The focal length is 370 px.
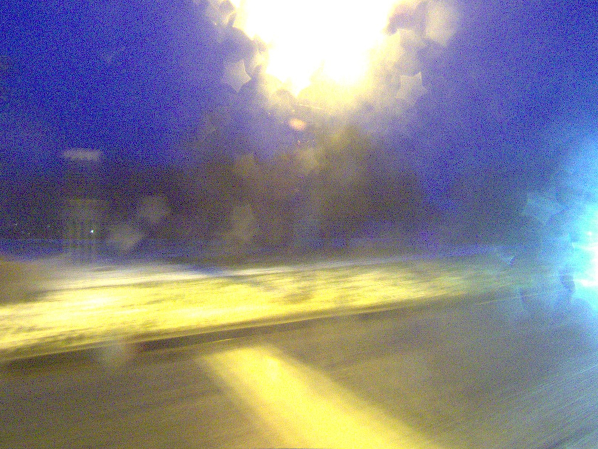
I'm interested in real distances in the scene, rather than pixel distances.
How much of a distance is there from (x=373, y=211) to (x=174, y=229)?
48.9 m

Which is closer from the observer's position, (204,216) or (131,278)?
(131,278)

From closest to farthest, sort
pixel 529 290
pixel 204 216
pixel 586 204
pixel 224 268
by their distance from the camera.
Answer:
pixel 529 290
pixel 224 268
pixel 204 216
pixel 586 204

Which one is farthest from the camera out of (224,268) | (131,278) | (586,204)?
(586,204)

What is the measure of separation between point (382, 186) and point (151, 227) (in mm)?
49503

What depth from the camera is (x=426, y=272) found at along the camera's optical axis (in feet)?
41.6

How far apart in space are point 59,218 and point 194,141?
174 ft

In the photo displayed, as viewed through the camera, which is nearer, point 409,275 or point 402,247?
point 409,275

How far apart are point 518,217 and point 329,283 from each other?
51.3m

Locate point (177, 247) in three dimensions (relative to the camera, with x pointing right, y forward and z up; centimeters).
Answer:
(-823, 2480, -148)

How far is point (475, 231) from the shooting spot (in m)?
43.0

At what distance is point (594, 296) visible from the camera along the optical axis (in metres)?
8.92

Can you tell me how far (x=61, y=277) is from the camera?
10.1 meters

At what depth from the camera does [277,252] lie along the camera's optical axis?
22.0m

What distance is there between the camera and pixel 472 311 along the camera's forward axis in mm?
7474

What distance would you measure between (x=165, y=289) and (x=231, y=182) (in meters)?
10.5

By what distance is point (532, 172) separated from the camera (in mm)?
49774

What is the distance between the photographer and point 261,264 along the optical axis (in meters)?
15.5

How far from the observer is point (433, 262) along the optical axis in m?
16.3

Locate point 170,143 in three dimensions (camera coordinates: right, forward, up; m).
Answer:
(-6.05, 17.17, 3.67)

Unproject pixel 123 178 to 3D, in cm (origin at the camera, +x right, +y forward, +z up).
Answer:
(-1054, 2199, 268)

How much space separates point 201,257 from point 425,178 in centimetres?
2041

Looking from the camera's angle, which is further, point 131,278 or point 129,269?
point 129,269
